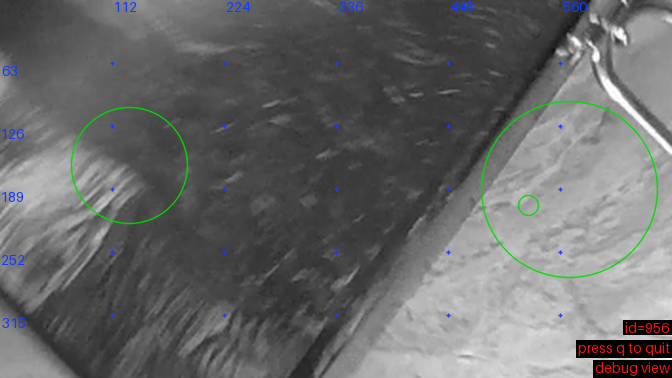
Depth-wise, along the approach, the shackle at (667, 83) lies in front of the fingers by 11.9 centimeters.
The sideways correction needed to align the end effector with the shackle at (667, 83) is 9.0 centimeters right.
